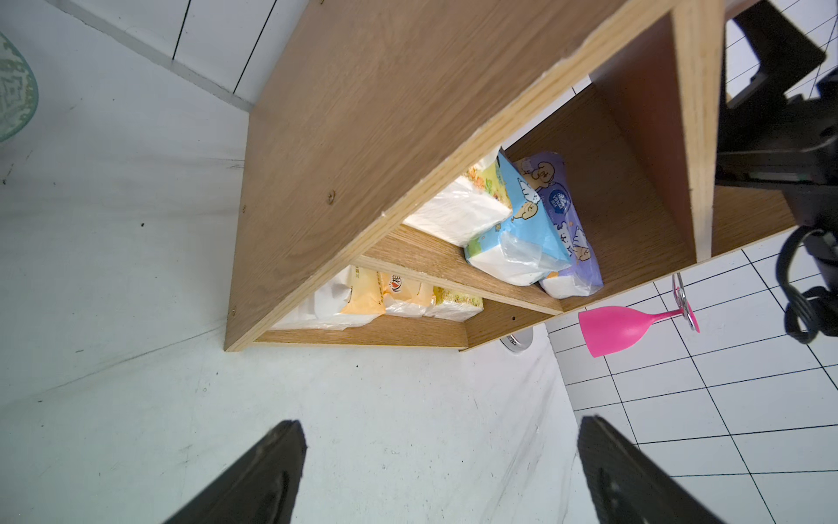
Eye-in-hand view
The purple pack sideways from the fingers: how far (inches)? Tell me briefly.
About 5.6 inches to the right, I think.
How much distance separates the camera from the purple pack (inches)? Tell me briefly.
I'd estimate 11.5 inches.
